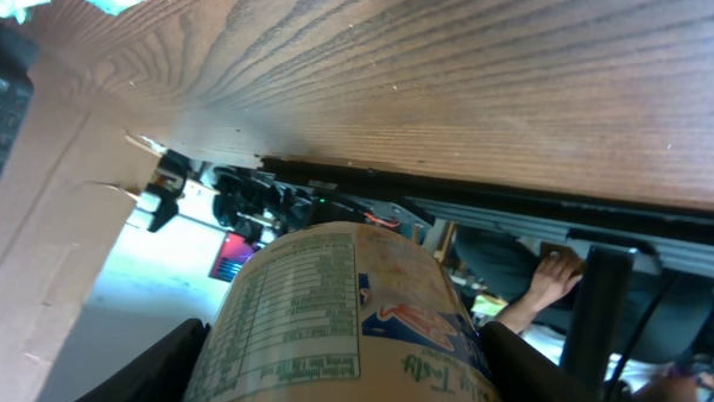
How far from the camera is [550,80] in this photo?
0.14m

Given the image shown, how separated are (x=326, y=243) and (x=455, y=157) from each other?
179 mm

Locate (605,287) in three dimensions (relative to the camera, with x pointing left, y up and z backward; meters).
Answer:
(-0.158, -0.055, -0.244)

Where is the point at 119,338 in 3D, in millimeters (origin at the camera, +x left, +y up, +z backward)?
(2196, -1269, -3520)

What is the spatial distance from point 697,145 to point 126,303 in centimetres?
420.9

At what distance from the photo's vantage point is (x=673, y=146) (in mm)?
153

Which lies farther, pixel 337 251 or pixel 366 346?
pixel 337 251

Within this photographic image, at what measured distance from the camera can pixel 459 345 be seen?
7.5 cm

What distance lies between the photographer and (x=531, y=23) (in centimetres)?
12.1

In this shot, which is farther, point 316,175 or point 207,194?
point 207,194

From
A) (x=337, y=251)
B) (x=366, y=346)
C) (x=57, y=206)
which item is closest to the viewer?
(x=366, y=346)

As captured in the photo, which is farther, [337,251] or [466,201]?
[466,201]

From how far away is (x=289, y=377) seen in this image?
62 millimetres

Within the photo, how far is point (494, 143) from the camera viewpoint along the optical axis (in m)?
0.21

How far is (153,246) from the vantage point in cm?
380.5

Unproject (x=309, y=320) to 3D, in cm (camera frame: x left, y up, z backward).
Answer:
(0.9, -2.2, -7.1)

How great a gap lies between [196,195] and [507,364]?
16.033 feet

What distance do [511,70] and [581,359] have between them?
199mm

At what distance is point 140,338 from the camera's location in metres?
3.68

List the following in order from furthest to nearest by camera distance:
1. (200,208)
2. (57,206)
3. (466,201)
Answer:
(200,208) → (57,206) → (466,201)

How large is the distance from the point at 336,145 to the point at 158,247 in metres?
4.07

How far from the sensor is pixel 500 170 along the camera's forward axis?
245 mm

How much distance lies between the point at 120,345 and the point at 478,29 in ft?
14.10
